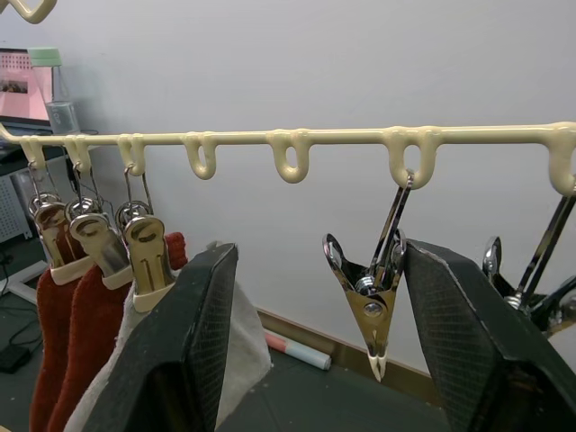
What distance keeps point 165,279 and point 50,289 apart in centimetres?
7.6

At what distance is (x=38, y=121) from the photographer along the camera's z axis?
101.1cm

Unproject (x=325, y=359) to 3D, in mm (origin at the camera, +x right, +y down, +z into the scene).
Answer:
(110, 436, 1066)

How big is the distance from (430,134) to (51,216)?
19.8cm

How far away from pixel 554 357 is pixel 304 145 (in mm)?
93

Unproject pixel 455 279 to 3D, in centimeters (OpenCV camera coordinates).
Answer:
(3.5, 1.3, 7.3)

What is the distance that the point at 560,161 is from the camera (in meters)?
0.095

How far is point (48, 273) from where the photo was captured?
8.15 inches

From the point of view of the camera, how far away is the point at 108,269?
7.65 inches

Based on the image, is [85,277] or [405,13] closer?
[85,277]

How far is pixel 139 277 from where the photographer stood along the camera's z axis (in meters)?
0.188

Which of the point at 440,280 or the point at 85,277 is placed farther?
the point at 85,277

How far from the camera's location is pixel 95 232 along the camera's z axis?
19.0cm

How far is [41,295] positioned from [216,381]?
0.191 metres

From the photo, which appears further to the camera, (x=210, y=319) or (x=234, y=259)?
(x=234, y=259)

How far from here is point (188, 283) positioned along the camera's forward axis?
7.6 cm

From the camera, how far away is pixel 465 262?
79 millimetres

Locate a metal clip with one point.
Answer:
(370, 291)
